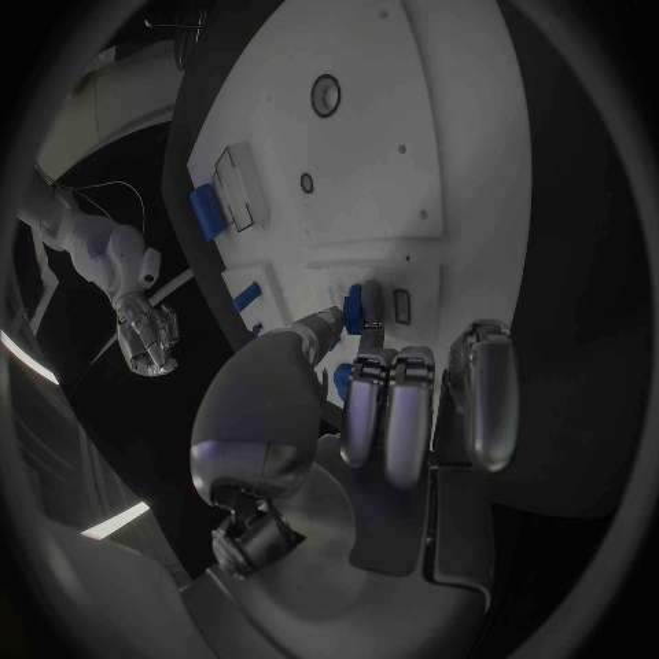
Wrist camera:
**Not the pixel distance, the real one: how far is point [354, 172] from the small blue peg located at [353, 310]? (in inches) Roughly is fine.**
Straight line: 3 in.

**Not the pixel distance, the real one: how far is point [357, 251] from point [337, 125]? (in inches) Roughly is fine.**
Straight line: 3 in.

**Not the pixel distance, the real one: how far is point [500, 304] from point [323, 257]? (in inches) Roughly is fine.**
Straight line: 5 in.

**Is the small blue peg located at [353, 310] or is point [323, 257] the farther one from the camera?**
The farther one is point [323, 257].

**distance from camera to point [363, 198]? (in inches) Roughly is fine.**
Roughly 4 in from the viewpoint.

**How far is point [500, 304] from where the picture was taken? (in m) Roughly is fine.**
I'd estimate 0.09 m.

